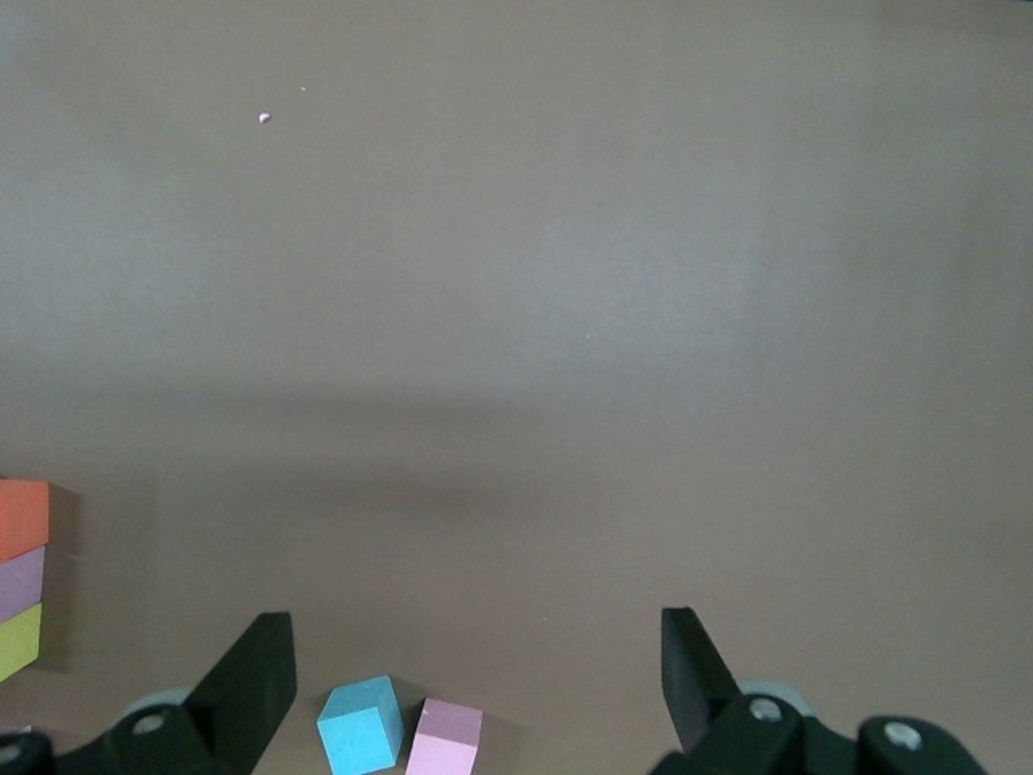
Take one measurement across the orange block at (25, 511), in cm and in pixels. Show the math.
True span ≈ 6.7 cm
Opposite edges: (25, 481), (25, 551)
Span in the image = 551 - 481 = 70 px
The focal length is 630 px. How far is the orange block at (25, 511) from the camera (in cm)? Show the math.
Depth = focal length * true span / span in the image = 630 * 6.7 / 70 = 60.3 cm
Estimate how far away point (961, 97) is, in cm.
57.0
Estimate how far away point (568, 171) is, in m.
0.585
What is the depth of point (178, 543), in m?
0.623
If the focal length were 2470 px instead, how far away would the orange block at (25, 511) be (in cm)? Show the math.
Depth = focal length * true span / span in the image = 2470 * 6.7 / 70 = 236.4 cm
